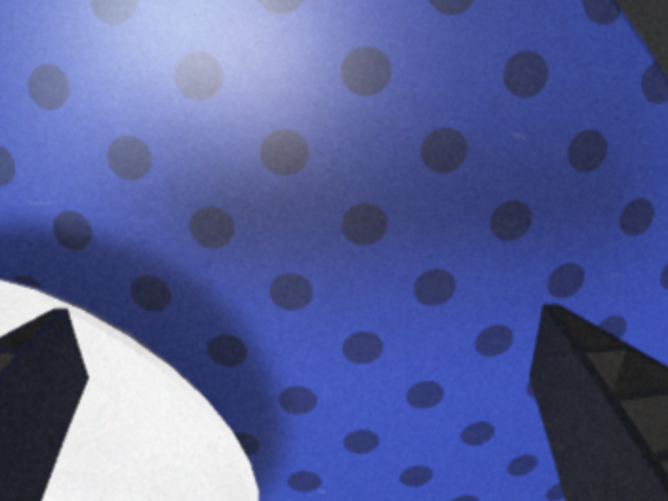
what depth is the spot at pixel column 467, row 101 at
In centimetres, please. Format: JSON
=> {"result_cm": 15.8}
Checking: how far is the spot at pixel column 651, row 67 from my camera right now? In centimetres, please. Format: JSON
=> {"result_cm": 15.3}
For my depth test, please say which of the spot at pixel column 21, row 311 and the bowl @ column 120, row 452 is the farther object. Format: JSON
=> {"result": "bowl @ column 120, row 452"}
